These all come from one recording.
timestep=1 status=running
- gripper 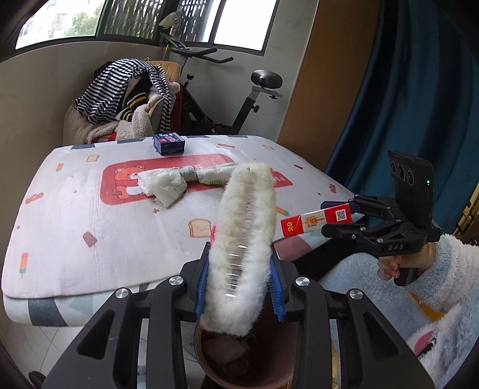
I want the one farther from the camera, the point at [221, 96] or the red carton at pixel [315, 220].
the point at [221, 96]
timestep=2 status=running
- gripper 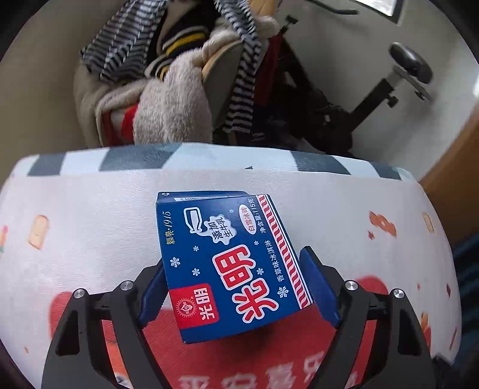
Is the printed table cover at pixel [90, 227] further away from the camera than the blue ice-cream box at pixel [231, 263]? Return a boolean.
true
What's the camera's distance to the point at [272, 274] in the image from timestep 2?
around 3.8 inches
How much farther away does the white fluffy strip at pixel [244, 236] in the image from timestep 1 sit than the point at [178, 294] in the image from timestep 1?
around 1.4 inches
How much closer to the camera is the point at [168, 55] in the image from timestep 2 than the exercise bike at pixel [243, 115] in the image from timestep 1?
32.9 inches
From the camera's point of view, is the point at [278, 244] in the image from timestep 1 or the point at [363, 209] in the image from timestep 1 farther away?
the point at [278, 244] in the image from timestep 1
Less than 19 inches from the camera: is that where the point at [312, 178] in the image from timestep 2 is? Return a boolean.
true
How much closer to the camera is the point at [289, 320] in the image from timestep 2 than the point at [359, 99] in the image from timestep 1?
19.1 inches
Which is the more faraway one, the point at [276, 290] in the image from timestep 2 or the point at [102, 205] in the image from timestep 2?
the point at [102, 205] in the image from timestep 2
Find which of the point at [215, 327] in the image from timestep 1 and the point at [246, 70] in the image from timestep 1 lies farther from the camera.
the point at [246, 70] in the image from timestep 1
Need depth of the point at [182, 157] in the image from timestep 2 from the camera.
around 8.5 inches
